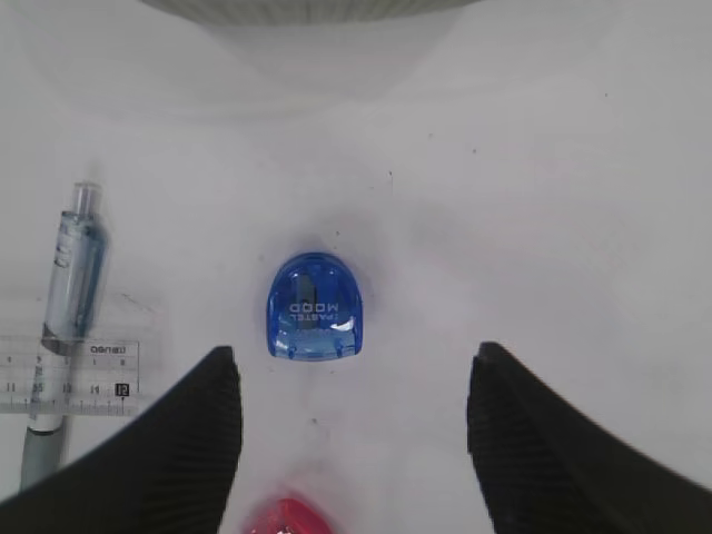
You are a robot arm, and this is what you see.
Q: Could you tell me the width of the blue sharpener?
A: 3.5 centimetres
